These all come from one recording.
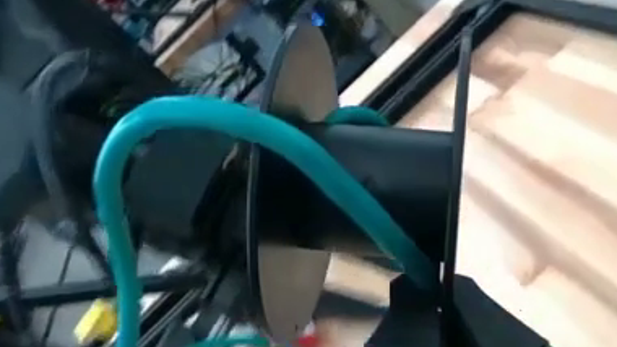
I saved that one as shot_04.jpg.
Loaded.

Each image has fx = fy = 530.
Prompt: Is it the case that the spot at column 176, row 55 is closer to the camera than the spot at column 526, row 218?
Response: nope

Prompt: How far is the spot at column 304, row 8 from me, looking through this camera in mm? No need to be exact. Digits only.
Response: 2701

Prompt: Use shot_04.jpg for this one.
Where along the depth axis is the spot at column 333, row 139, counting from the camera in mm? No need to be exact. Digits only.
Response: 120

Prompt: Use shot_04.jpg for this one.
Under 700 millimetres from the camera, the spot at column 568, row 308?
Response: yep

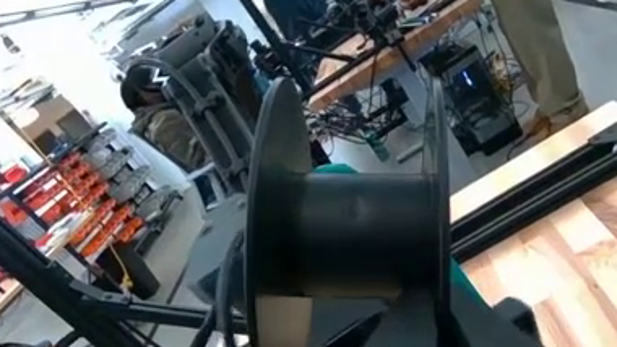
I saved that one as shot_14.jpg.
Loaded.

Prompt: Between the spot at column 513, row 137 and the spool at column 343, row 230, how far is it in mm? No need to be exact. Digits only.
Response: 2688

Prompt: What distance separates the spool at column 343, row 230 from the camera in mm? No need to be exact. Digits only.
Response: 117

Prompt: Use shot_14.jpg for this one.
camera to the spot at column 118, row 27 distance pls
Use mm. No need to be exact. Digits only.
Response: 5516

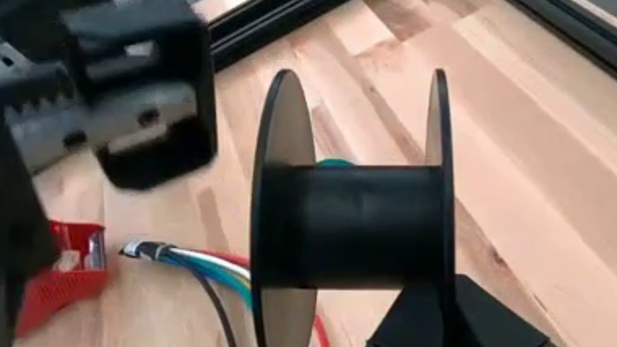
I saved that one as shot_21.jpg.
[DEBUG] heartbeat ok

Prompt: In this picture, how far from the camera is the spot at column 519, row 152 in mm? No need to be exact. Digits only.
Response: 343

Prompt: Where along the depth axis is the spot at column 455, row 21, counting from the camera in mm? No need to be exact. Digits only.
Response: 472

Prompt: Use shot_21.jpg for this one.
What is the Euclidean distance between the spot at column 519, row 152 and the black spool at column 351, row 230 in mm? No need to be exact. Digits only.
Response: 271

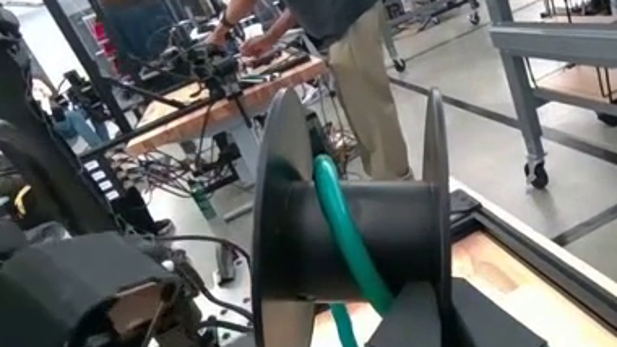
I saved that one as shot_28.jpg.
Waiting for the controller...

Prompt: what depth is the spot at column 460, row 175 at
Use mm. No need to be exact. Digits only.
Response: 2530

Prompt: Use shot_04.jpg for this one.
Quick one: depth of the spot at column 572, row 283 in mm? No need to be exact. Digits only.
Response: 341

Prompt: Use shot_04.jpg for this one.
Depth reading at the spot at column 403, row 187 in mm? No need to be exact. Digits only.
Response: 107

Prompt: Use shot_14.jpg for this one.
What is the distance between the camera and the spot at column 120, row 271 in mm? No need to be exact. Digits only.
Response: 4305

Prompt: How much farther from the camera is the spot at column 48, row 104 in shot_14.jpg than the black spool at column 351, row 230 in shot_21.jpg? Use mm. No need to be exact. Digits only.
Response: 5177

